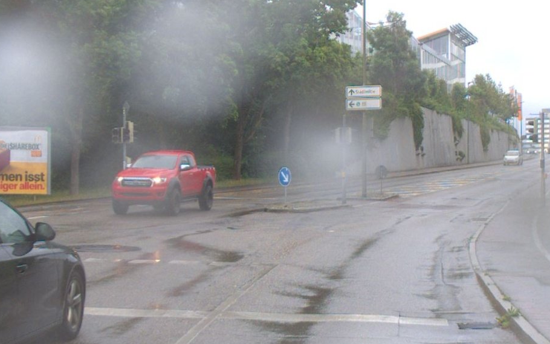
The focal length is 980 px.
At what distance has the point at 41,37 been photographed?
3992 centimetres

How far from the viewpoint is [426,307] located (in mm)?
11970

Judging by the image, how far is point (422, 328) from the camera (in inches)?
397

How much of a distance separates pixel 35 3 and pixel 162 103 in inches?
323

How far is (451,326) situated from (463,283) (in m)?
3.93

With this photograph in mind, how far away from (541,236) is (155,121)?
33.3 metres

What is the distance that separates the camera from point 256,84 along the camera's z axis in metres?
53.8

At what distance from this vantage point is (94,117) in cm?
4375

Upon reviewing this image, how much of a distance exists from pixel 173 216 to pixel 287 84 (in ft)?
78.4

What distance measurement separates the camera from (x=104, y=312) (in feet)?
36.5

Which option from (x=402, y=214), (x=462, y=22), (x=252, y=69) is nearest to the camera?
(x=402, y=214)

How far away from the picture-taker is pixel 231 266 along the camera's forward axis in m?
16.3

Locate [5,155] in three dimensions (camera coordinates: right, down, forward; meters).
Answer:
(-11.01, -0.63, 40.76)

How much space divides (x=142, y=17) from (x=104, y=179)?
30.9ft

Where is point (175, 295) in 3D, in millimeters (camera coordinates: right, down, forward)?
(-1274, 1515, 12634)

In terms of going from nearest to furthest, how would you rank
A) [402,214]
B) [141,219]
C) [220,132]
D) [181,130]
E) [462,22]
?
[141,219] < [402,214] < [462,22] < [181,130] < [220,132]

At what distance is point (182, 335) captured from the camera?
949cm

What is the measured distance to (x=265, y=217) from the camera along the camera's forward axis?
31.5 metres

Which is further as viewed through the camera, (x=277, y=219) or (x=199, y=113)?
(x=199, y=113)

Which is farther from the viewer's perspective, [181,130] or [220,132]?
[220,132]

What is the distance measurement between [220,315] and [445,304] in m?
3.07

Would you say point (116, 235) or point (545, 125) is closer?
point (116, 235)

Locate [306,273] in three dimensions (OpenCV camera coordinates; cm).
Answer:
(50, 155, 1560)
